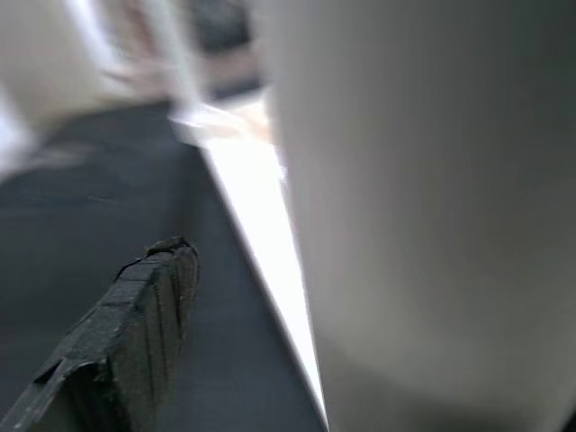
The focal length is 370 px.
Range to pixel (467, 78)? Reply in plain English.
In camera coordinates, pixel (467, 78) has a depth of 4.9 cm.
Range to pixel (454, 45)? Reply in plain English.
In camera coordinates, pixel (454, 45) has a depth of 6.2 cm.
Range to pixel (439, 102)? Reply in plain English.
In camera coordinates, pixel (439, 102) has a depth of 6.3 cm.
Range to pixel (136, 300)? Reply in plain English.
In camera coordinates, pixel (136, 300) has a depth of 7.1 cm.
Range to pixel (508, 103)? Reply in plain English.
In camera coordinates, pixel (508, 103) has a depth of 5.9 cm.
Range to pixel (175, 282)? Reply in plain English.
In camera coordinates, pixel (175, 282) has a depth of 8.5 cm.
